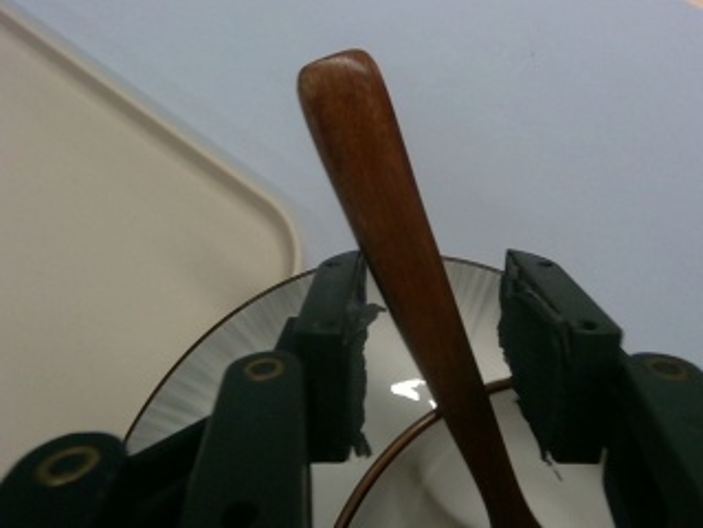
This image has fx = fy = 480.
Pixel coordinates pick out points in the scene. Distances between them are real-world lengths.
Distance from pixel column 321, row 493 to pixel column 644, row 170? Tell me briefly.
Straight line: 19.8 cm.
Can you see whether pixel column 346, row 29 or pixel column 266, row 269 is farther from the camera? Tell me briefly.
Farther: pixel column 346, row 29
What's the distance to pixel column 644, row 170 from the camera position? Tell me briefly.
Estimated at 21.3 cm.
What's the camera's distance to pixel column 550, row 139? Tell me briefly.
Around 22.0 cm.
